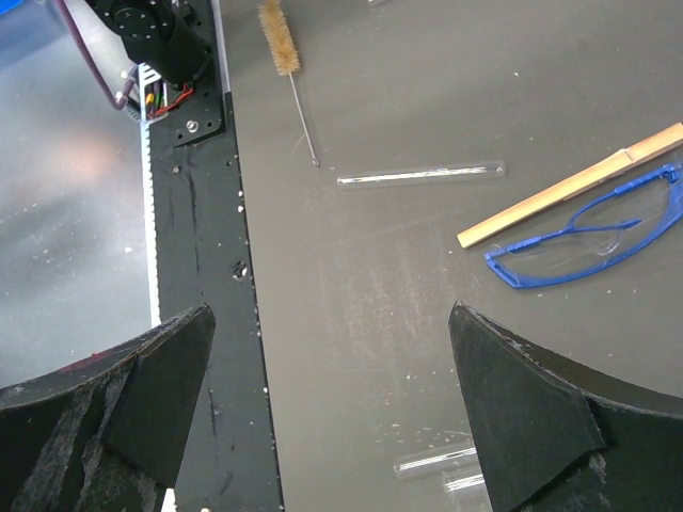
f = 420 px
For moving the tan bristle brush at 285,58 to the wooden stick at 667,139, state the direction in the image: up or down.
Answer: down
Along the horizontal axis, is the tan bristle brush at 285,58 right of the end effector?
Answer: no
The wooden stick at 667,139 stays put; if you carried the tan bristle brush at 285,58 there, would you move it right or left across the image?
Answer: right
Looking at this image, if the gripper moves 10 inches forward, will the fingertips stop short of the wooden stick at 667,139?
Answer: no
